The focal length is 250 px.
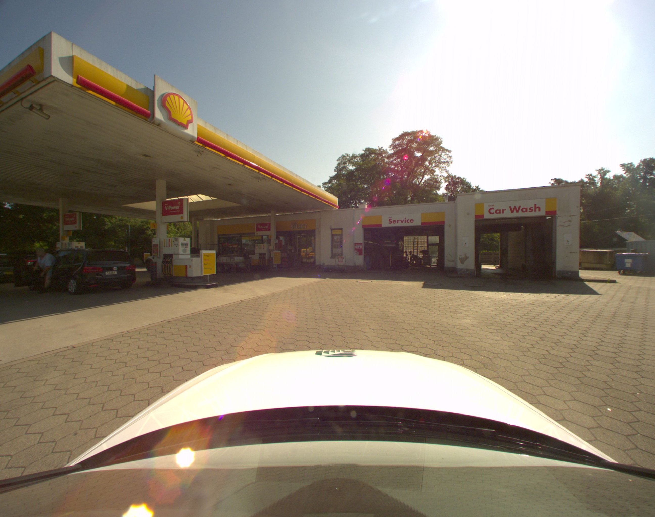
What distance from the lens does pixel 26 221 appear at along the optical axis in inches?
1070

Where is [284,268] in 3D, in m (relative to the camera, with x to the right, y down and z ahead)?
(-3.58, 0.88, 18.45)

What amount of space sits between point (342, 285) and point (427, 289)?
3.09 metres

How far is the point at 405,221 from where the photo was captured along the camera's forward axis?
16.7 meters

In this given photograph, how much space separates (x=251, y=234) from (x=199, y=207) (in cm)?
465

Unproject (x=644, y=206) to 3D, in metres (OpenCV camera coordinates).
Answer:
(82.14, -13.22, 64.38)

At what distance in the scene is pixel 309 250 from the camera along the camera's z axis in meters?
23.8

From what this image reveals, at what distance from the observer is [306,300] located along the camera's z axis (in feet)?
22.4

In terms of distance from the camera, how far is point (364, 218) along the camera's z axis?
58.2ft

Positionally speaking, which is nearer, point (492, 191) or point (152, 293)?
point (152, 293)

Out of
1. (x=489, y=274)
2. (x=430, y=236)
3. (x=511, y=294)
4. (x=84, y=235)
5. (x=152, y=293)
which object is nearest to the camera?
(x=511, y=294)

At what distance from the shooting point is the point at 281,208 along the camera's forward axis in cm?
1907

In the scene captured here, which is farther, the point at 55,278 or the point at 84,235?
the point at 84,235

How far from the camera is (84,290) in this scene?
867cm

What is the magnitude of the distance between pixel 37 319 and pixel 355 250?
15.3 m

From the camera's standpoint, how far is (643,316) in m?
4.79

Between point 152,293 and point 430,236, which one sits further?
point 430,236

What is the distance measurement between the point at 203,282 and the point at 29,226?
105 ft

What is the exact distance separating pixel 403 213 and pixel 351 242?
4.10 metres

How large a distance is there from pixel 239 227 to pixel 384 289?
17.5 meters

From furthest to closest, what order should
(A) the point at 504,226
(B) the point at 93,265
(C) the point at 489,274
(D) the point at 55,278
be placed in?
(A) the point at 504,226 → (C) the point at 489,274 → (D) the point at 55,278 → (B) the point at 93,265

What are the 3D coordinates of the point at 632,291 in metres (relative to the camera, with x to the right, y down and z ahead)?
(9.01, 1.02, 7.36)

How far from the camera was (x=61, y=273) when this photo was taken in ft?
29.6
